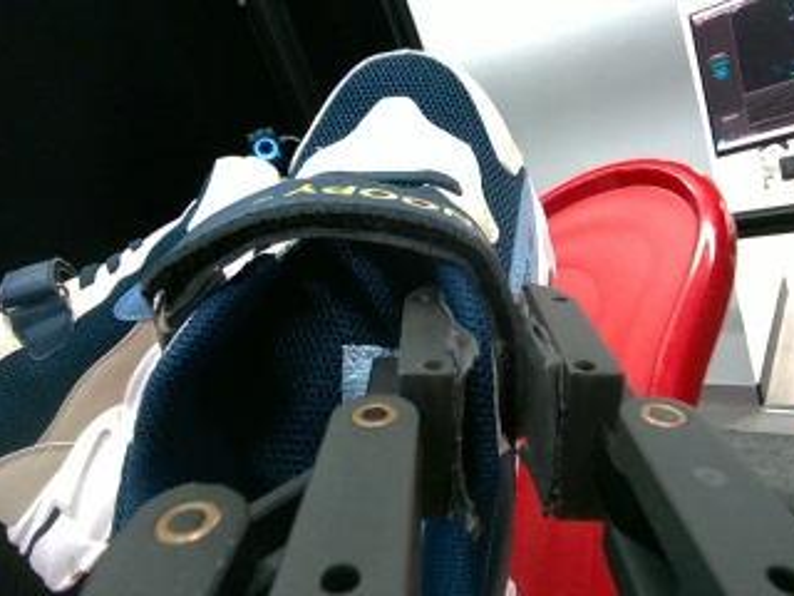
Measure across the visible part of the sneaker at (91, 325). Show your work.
Physical size ≈ 7.1 cm
Edge pixels: (15, 272), (139, 359)
Size in the image = √((139 - 15)² + (359 - 272)²) = 151 px
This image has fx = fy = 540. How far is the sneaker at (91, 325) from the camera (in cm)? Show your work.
Depth = focal length × physical size / size in the image = 540 × 7.1 / 151 = 25.4 cm
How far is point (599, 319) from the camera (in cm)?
24.8
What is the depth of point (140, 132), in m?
1.149
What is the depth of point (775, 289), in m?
1.931
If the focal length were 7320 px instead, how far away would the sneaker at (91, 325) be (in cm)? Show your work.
Depth = focal length × physical size / size in the image = 7320 × 7.1 / 151 = 344.2 cm
